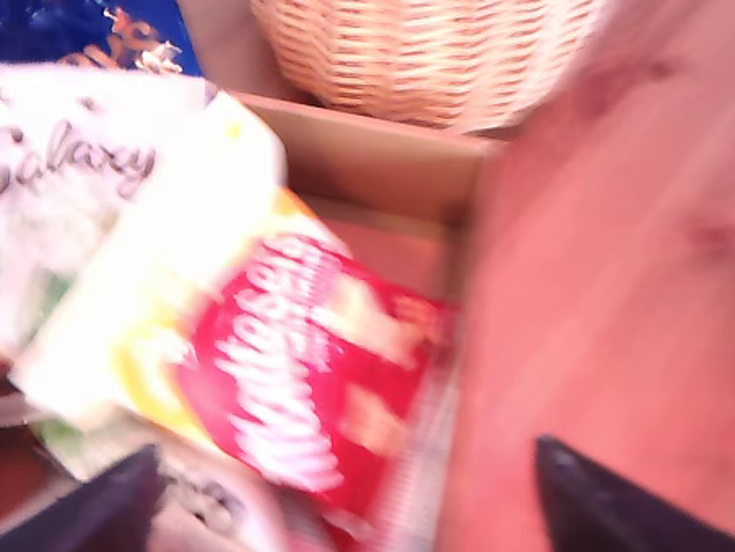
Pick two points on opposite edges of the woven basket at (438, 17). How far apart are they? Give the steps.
Real size ≈ 15.7 cm
Opposite edges: (257, 18), (600, 18)
Apparent size = 600 - 257 = 343 px
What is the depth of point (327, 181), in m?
0.356
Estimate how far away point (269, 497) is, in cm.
26.5
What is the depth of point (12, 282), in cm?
26.6
